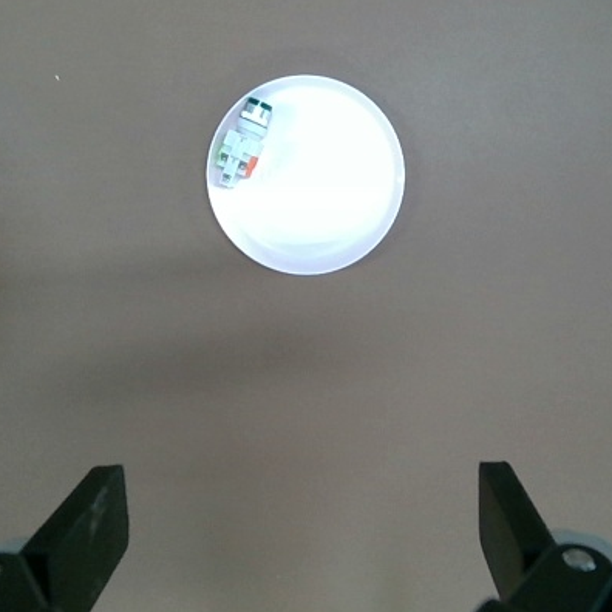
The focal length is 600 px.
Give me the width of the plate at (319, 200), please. 7.2 in
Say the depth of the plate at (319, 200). 22.7 in
